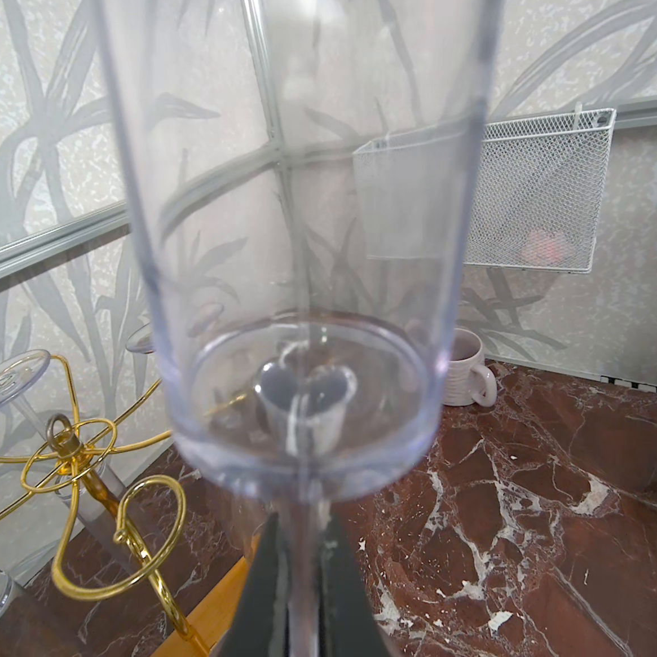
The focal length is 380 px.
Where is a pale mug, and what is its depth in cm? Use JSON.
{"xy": [466, 368], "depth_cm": 59.3}
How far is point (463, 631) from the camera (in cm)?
38.9
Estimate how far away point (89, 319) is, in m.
0.607
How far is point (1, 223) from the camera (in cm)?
50.1
